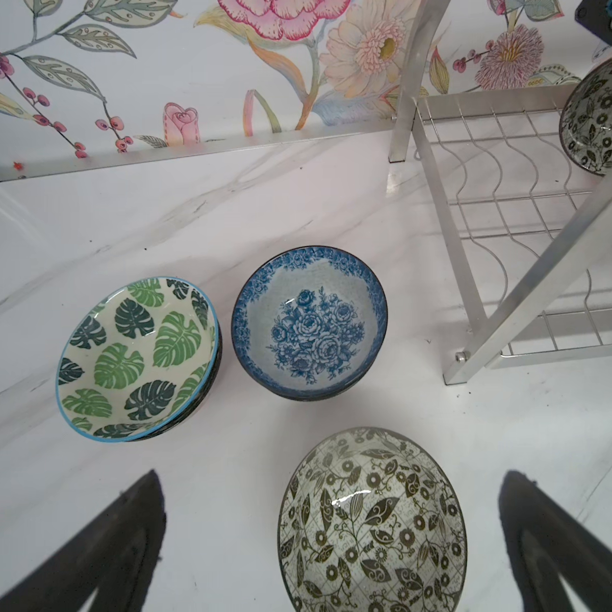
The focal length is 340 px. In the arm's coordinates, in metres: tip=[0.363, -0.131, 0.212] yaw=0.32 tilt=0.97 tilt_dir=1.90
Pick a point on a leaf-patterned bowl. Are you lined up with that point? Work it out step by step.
Leaf-patterned bowl: pixel (370, 530)
Where the gripper would land if lowered straight down: (336, 496)
Gap right in the picture ~ 0.023 m
Gap up in the picture ~ -0.019 m
Picture right, in the arm's axes = (cos(yaw), sin(yaw)) = (cos(0.32), sin(0.32)) = (0.949, 0.315)
Picture up, in the arm's axes = (-sin(yaw), cos(yaw)) = (-0.315, 0.949)
Move = gap right * picture right + gap up * picture up = 0.023 * (0.949, 0.315) + (-0.019) * (-0.315, 0.949) = (0.028, -0.011) m
Goal = tip + move = (0.363, -0.131) + (0.028, -0.011) = (0.391, -0.142) m
Length of the move = sqrt(0.028**2 + (-0.011)**2) = 0.030 m
Lined up (within 0.02 m)? 0.030 >= 0.02, so no
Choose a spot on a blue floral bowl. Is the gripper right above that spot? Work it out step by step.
Blue floral bowl: pixel (312, 309)
Where the gripper would land if lowered straight down: (336, 496)
Gap right in the picture ~ -0.021 m
Gap up in the picture ~ 0.138 m
Picture right, in the arm's axes = (cos(yaw), sin(yaw)) = (cos(0.32), sin(0.32)) = (0.949, 0.315)
Picture up, in the arm's axes = (-sin(yaw), cos(yaw)) = (-0.315, 0.949)
Move = gap right * picture right + gap up * picture up = -0.021 * (0.949, 0.315) + 0.138 * (-0.315, 0.949) = (-0.063, 0.124) m
Goal = tip + move = (0.363, -0.131) + (-0.063, 0.124) = (0.300, -0.007) m
Length of the move = sqrt((-0.063)**2 + 0.124**2) = 0.139 m
Lined up (within 0.02 m)? 0.139 >= 0.02, so no
